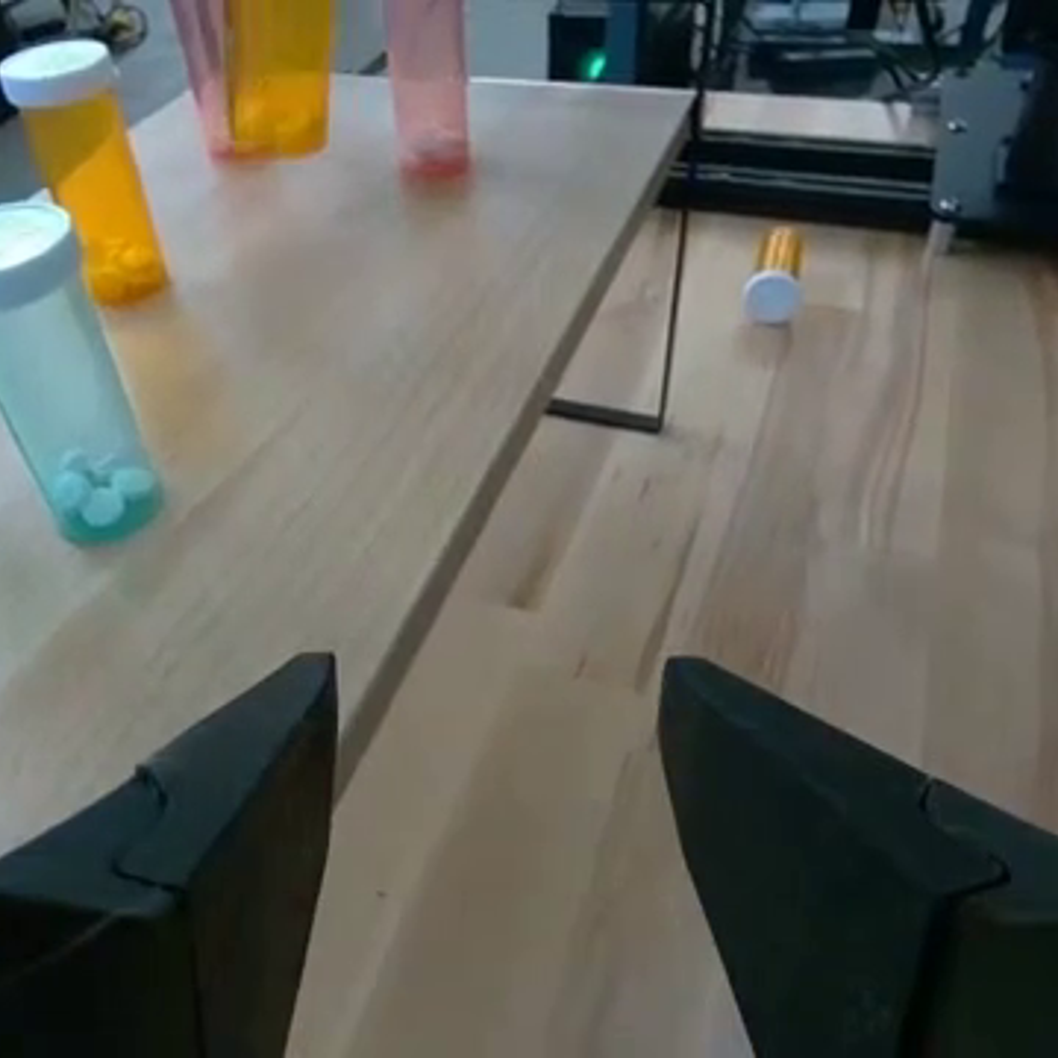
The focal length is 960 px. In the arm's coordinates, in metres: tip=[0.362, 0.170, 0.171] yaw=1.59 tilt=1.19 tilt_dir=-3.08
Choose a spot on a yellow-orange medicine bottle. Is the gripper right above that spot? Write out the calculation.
Yellow-orange medicine bottle: at (60, 74)
Going straight down, the gripper lands at: (529, 867)
Error right in the picture ≈ -0.095 m
Error up in the picture ≈ 0.167 m
Picture right, in the arm's axes = (cos(yaw), sin(yaw)) = (cos(1.59), sin(1.59)) = (-0.019, 1.000)
Picture up, in the arm's axes = (-sin(yaw), cos(yaw)) = (-1.000, -0.019)
Move = error right × picture right + error up × picture up = -0.095 × (-0.019, 1.000) + 0.167 × (-1.000, -0.019) = (-0.165, -0.098) m
New position = tip + move = (0.362, 0.170) + (-0.165, -0.098) = (0.197, 0.072) m
Length of the move = √((-0.165)² + (-0.098)²) = 0.192 m
Lined up (within 0.02 m)? 0.192 ≥ 0.02, so no
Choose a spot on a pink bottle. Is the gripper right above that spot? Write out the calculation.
Pink bottle: at (439, 148)
Going straight down, the gripper lands at: (529, 867)
Error right in the picture ≈ -0.011 m
Error up in the picture ≈ 0.233 m
Picture right, in the arm's axes = (cos(yaw), sin(yaw)) = (cos(1.59), sin(1.59)) = (-0.019, 1.000)
Picture up, in the arm's axes = (-sin(yaw), cos(yaw)) = (-1.000, -0.019)
Move = error right × picture right + error up × picture up = -0.011 × (-0.019, 1.000) + 0.233 × (-1.000, -0.019) = (-0.233, -0.015) m
New position = tip + move = (0.362, 0.170) + (-0.233, -0.015) = (0.129, 0.155) m
Length of the move = √((-0.233)² + (-0.015)²) = 0.233 m
Lined up (within 0.02 m)? 0.233 ≥ 0.02, so no
